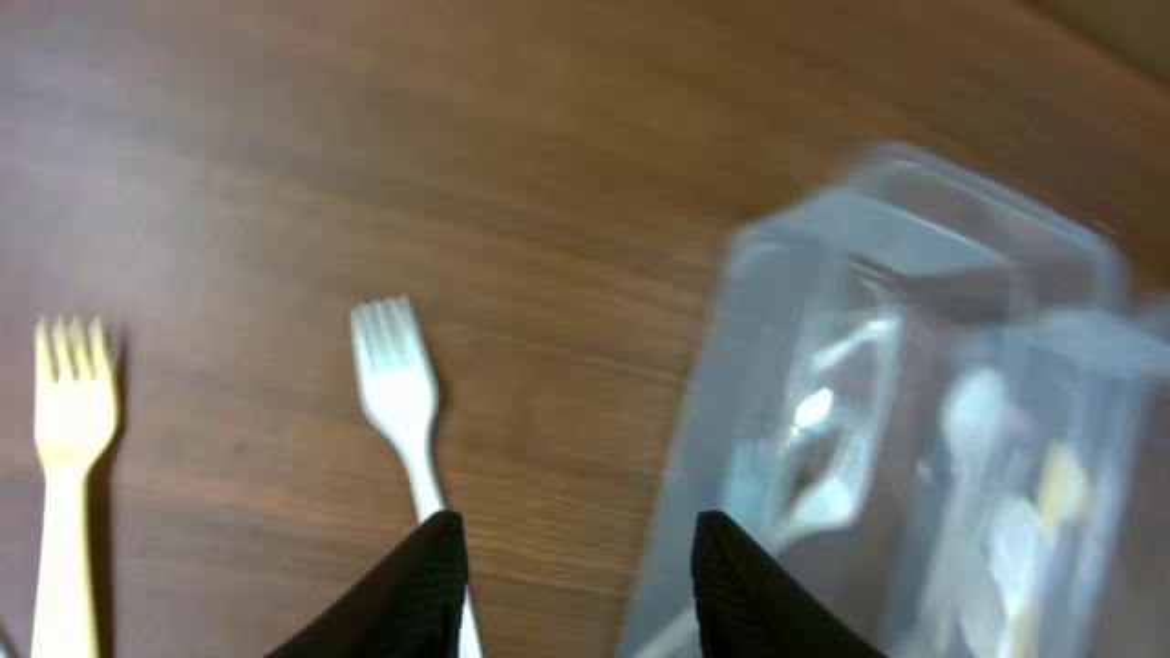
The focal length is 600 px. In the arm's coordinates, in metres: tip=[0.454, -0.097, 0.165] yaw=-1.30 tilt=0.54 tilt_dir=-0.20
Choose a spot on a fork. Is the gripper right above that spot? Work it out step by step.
Fork: pixel (395, 375)
Where the gripper would land: (479, 411)
Error right in the image: about -0.036 m
Error up in the image: about 0.016 m
Image right, in the arm's axes = (cos(yaw), sin(yaw)) = (cos(-1.30), sin(-1.30)) = (0.267, -0.964)
Image up, in the arm's axes = (-sin(yaw), cos(yaw)) = (0.964, 0.267)
Move = error right * image right + error up * image up = -0.036 * (0.267, -0.964) + 0.016 * (0.964, 0.267) = (0.006, 0.039) m
New position = tip + move = (0.454, -0.097) + (0.006, 0.039) = (0.460, -0.058) m
Distance to move = sqrt(0.006^2 + 0.039^2) = 0.039 m
Lined up (within 0.02 m)? 0.039 >= 0.02, so no
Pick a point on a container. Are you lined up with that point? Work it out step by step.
Container: pixel (927, 371)
Where the gripper would land: (479, 411)
Error right in the image: about 0.250 m
Error up in the image: about 0.018 m
Image right, in the arm's axes = (cos(yaw), sin(yaw)) = (cos(-1.30), sin(-1.30)) = (0.267, -0.964)
Image up, in the arm's axes = (-sin(yaw), cos(yaw)) = (0.964, 0.267)
Move = error right * image right + error up * image up = 0.250 * (0.267, -0.964) + 0.018 * (0.964, 0.267) = (0.084, -0.236) m
New position = tip + move = (0.454, -0.097) + (0.084, -0.236) = (0.538, -0.333) m
Distance to move = sqrt(0.084^2 + (-0.236)^2) = 0.251 m
Lined up (within 0.02 m)? 0.251 >= 0.02, so no
